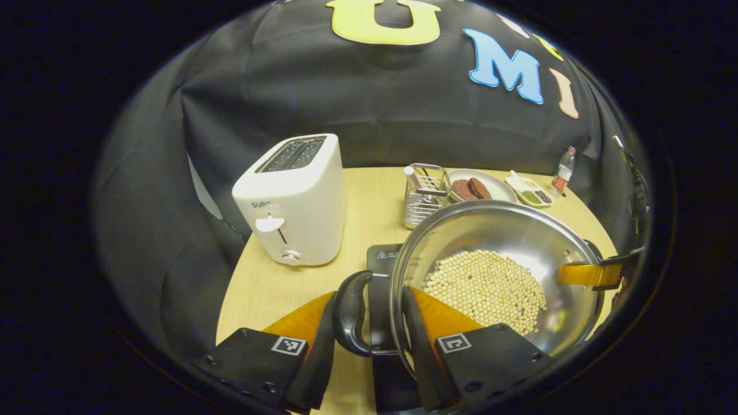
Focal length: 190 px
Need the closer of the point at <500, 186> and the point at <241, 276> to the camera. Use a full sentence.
Depth-wise, of the point at <500, 186> and the point at <241, 276>, the nearer is the point at <241, 276>.
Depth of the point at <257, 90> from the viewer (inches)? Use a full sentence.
The point at <257, 90> lies at roughly 13.5 in from the camera.
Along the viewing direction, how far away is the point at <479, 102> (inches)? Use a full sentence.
Seen from the camera, the point at <479, 102> lies at a depth of 16.7 in.
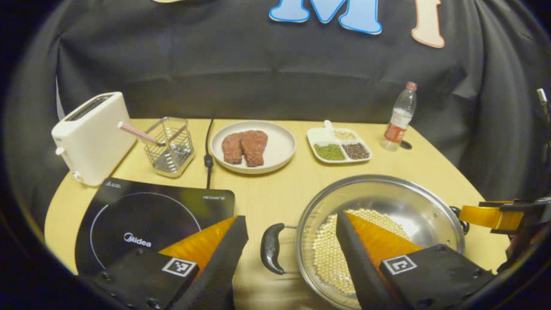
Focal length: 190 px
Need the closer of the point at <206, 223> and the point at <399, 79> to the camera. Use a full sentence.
Depth-wise, of the point at <206, 223> and the point at <399, 79>, the nearer is the point at <206, 223>.
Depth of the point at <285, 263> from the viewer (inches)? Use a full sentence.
The point at <285, 263> lies at roughly 9.9 in from the camera.
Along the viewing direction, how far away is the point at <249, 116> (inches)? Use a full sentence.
Seen from the camera, the point at <249, 116> lies at a depth of 24.9 in.
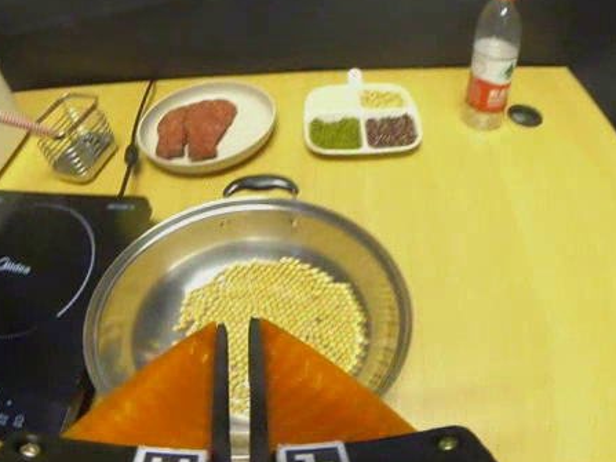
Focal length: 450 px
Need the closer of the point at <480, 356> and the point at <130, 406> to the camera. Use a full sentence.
Depth-wise, of the point at <480, 356> and the point at <130, 406>, the nearer is the point at <130, 406>.
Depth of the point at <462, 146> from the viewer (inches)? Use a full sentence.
The point at <462, 146> lies at roughly 22.6 in from the camera.
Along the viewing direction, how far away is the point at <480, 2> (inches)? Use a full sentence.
Seen from the camera, the point at <480, 2> lies at a depth of 23.0 in.
